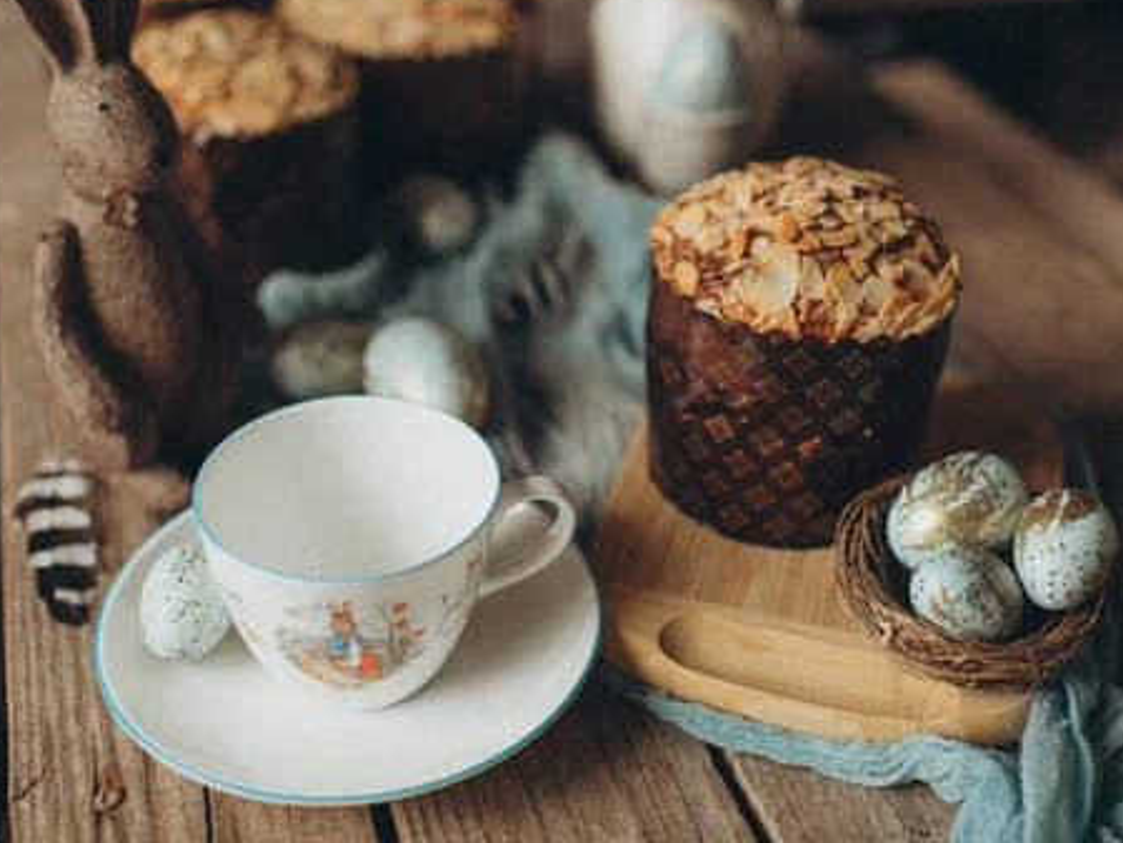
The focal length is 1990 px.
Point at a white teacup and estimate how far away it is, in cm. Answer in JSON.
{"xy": [361, 541], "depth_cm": 60.7}
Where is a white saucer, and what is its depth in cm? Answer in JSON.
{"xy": [358, 746], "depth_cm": 55.5}
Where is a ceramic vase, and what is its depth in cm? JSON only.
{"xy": [684, 73], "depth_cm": 80.2}
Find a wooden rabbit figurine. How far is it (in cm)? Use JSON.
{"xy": [113, 206], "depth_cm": 62.1}
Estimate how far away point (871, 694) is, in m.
0.588
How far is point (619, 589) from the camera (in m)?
0.613
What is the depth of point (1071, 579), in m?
0.554
